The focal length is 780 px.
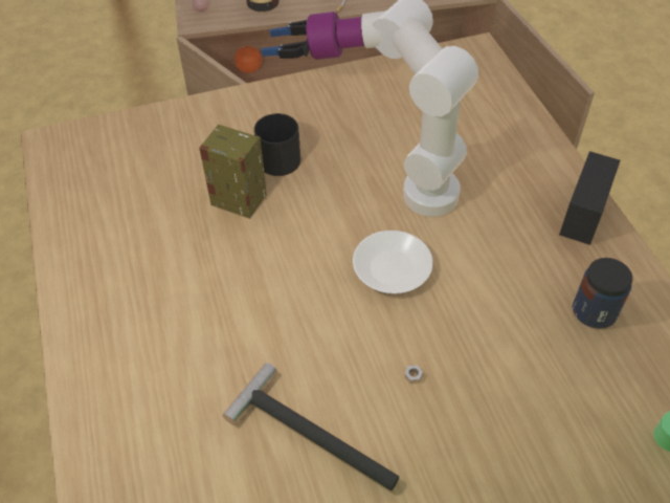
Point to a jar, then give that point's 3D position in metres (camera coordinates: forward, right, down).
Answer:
(602, 292), at (1.245, 0.431, 0.067)

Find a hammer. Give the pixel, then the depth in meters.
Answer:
[304,427], 1.187 meters

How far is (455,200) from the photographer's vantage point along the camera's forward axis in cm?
147.6

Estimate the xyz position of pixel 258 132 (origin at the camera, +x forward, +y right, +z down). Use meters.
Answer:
(1.542, -0.153, -0.236)

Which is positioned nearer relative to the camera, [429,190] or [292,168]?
[429,190]

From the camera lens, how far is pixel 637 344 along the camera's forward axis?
1300 mm

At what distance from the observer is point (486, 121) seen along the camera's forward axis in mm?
1652

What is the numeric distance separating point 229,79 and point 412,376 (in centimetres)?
94.2

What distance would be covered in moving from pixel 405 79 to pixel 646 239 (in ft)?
4.134

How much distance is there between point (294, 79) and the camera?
68.78 inches

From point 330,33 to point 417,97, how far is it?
0.823 feet

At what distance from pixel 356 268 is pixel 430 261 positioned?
5.28 inches

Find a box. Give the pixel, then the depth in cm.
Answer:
(589, 198), 138.7 cm

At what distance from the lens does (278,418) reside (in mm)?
1205

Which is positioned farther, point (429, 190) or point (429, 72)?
point (429, 190)

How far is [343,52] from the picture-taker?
92.22 inches

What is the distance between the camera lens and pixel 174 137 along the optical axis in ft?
5.350

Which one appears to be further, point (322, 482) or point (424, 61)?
point (424, 61)

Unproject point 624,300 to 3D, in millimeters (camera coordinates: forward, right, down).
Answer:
(1261, 472, 79)

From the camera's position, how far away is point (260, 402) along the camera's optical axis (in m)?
1.216
